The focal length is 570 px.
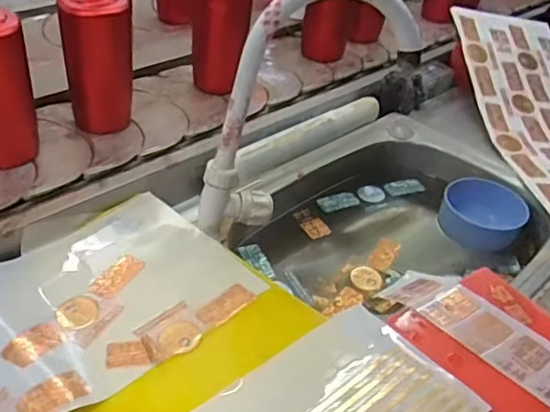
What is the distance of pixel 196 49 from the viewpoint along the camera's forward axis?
0.853 m

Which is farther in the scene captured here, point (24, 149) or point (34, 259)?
point (24, 149)

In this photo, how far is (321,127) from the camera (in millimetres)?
825

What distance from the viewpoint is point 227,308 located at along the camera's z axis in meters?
0.557

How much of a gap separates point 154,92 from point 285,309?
17.58 inches

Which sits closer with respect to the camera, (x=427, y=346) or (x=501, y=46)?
(x=427, y=346)

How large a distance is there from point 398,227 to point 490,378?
1.295 ft

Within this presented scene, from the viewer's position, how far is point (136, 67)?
91.9 cm

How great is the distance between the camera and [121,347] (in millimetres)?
511

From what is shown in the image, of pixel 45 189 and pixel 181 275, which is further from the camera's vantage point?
pixel 45 189

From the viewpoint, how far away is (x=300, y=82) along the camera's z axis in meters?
0.934

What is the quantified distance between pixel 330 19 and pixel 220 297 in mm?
601

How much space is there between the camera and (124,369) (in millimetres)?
489

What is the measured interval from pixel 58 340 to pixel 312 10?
28.72 inches

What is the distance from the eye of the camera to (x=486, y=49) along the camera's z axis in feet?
3.284

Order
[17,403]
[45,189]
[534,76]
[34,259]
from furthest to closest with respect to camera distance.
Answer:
1. [534,76]
2. [45,189]
3. [34,259]
4. [17,403]

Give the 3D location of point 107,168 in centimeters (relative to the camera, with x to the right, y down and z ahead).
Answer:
(-20.7, -4.7, 69.5)

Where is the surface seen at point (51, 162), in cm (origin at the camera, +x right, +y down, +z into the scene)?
(-27.8, -5.4, 69.5)

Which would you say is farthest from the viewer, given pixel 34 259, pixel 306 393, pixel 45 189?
pixel 45 189

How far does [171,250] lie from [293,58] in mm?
539

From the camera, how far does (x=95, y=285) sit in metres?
0.566

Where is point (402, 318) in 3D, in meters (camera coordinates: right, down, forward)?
(0.128, 0.114, 0.569)

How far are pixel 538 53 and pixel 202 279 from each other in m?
0.785
